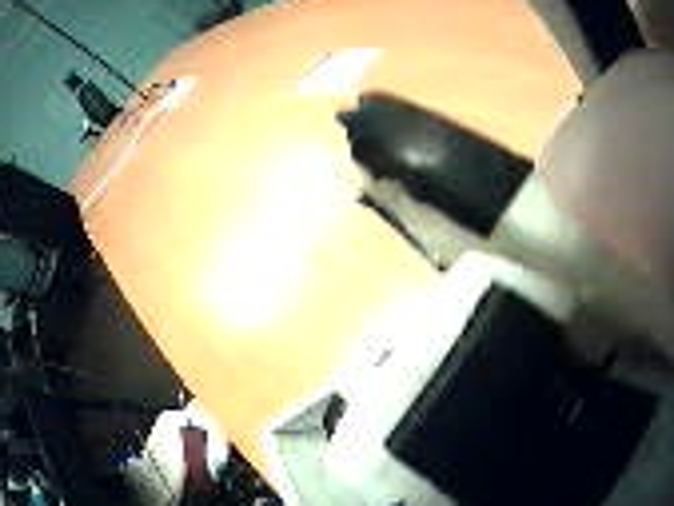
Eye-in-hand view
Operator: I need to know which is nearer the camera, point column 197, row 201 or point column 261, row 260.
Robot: Point column 261, row 260.
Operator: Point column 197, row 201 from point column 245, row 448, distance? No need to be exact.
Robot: Approximately 52 centimetres.
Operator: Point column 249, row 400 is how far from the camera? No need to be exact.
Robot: Approximately 37 centimetres.
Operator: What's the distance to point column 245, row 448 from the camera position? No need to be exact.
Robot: Approximately 34 centimetres.
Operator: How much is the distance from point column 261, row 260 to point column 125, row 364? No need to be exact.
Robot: Approximately 198 centimetres.
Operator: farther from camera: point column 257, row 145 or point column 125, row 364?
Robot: Point column 125, row 364.
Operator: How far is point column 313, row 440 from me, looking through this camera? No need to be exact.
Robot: Approximately 22 centimetres.
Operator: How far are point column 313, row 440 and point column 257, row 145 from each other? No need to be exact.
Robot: Approximately 58 centimetres.
